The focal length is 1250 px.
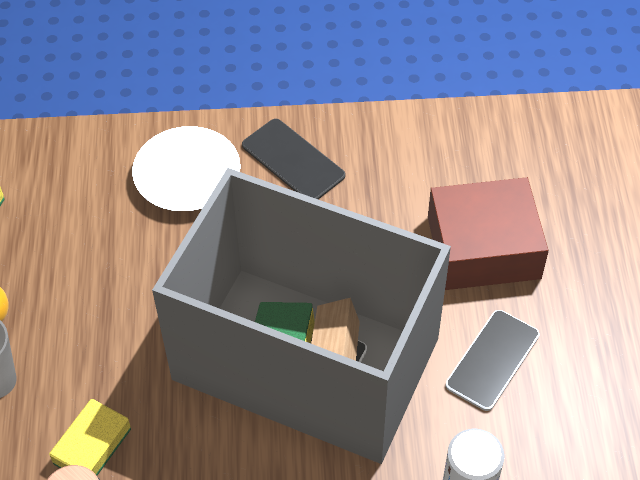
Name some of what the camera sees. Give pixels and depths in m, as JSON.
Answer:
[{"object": "plate", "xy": [183, 167], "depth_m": 1.852}, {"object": "box", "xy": [488, 232], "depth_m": 1.697}]

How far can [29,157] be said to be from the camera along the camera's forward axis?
1.871 m

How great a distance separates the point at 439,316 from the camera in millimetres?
1620

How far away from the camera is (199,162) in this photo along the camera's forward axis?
1857 millimetres

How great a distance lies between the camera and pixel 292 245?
1.638 metres

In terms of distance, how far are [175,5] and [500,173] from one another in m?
1.366

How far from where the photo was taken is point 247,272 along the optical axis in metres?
1.744

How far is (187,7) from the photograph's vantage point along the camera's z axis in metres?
2.973

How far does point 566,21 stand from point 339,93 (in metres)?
0.579

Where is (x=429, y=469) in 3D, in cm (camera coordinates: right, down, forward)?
(13.8, 28.9, 157.5)

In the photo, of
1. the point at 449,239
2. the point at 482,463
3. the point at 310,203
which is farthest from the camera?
the point at 449,239

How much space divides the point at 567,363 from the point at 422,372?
19.5cm

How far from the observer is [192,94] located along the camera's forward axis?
2815 millimetres

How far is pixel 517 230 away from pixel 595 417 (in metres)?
0.271

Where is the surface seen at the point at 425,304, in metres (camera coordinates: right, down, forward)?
(0.124, 0.076, 1.471)

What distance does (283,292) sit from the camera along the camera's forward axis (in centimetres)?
172.6

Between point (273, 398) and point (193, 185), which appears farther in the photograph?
point (193, 185)

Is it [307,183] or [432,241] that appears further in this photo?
[307,183]
